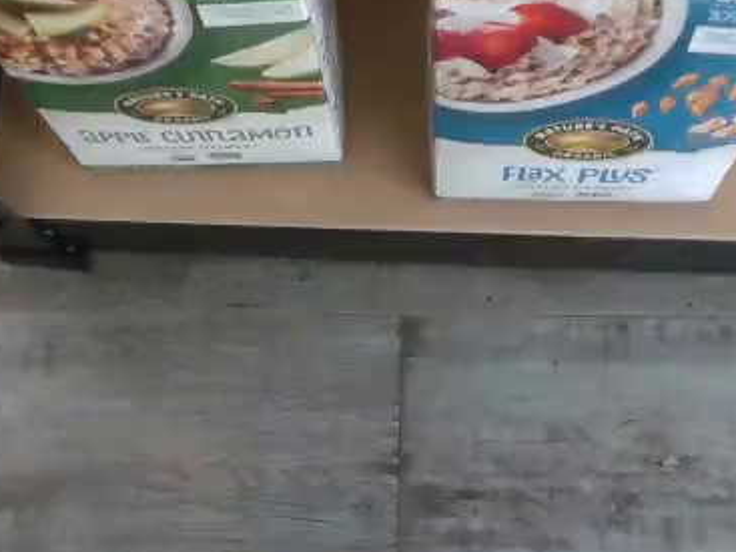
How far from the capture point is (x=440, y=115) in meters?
0.470

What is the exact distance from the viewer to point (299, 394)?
63.3 cm

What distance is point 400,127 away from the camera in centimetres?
57.7

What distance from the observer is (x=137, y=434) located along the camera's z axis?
25.00 inches

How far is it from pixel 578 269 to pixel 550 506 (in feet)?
0.405

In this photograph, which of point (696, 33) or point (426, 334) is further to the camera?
point (426, 334)

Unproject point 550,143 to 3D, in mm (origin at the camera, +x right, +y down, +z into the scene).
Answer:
(73, -53, 487)

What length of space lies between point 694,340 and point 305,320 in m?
0.202

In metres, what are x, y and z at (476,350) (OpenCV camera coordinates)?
(0.057, 0.039, 0.631)

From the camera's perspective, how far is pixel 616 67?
1.412 ft

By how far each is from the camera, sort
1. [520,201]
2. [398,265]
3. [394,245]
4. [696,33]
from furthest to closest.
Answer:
1. [398,265]
2. [394,245]
3. [520,201]
4. [696,33]

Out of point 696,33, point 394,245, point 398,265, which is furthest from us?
point 398,265

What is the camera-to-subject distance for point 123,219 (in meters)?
0.578

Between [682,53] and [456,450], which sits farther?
[456,450]

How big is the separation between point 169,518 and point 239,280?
131 mm

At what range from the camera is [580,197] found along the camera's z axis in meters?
0.546

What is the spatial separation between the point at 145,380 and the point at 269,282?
85 mm

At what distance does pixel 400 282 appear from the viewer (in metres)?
0.642

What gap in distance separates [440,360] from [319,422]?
0.071 metres

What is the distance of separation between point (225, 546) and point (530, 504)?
158 mm

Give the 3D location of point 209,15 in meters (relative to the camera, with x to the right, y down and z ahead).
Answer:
(-0.055, -0.090, 0.420)

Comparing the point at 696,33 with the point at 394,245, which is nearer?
the point at 696,33

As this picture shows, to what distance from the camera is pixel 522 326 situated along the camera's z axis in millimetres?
632
